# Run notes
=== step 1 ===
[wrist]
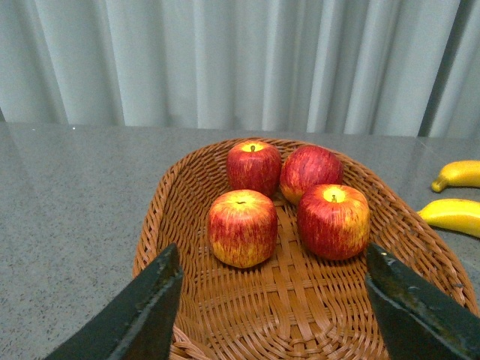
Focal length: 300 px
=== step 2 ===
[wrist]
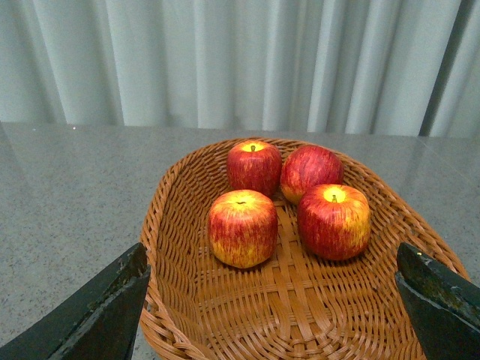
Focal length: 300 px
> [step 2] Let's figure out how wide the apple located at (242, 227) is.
around 6.3cm
